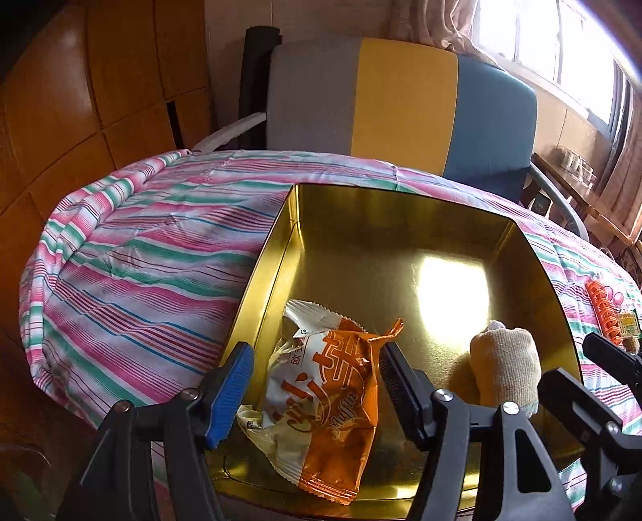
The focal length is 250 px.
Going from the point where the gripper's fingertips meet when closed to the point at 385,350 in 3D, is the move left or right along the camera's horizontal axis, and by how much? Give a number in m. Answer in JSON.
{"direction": "right", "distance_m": 0.032}

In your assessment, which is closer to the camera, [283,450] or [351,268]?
[283,450]

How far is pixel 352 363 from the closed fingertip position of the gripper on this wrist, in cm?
2.6

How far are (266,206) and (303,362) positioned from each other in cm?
24.4

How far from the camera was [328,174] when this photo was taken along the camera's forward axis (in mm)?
372

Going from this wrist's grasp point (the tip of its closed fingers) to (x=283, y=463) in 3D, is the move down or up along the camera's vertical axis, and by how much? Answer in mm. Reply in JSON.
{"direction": "down", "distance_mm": 55}

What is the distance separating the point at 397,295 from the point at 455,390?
0.330 feet

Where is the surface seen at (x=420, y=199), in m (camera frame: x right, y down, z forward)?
(0.112, -0.087, 0.238)

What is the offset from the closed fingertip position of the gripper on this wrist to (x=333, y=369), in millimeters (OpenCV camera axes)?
(9, 7, -20)

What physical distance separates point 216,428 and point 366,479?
0.392ft

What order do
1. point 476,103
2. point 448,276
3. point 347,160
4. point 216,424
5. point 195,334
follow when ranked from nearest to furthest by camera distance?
point 216,424, point 195,334, point 448,276, point 347,160, point 476,103

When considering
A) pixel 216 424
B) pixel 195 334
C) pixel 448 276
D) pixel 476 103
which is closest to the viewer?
pixel 216 424

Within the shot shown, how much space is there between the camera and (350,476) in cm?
9.2

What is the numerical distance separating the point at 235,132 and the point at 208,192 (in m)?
0.544

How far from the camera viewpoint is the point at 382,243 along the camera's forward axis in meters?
0.261

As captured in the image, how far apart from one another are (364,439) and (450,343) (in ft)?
0.410

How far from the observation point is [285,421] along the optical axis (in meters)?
0.105

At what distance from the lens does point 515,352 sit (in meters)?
0.119

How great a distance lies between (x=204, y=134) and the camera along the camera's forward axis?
43.86 inches

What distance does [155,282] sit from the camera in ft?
0.766

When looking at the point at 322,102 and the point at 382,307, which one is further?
the point at 322,102

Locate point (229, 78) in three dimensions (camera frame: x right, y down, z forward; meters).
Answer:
(-0.483, -1.126, 0.970)

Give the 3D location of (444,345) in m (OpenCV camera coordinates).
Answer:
(0.108, 0.055, 0.182)

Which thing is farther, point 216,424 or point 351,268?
point 351,268

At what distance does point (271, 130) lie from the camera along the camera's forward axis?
898 mm

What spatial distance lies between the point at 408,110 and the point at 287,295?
0.864m

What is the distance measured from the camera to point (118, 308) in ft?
0.681
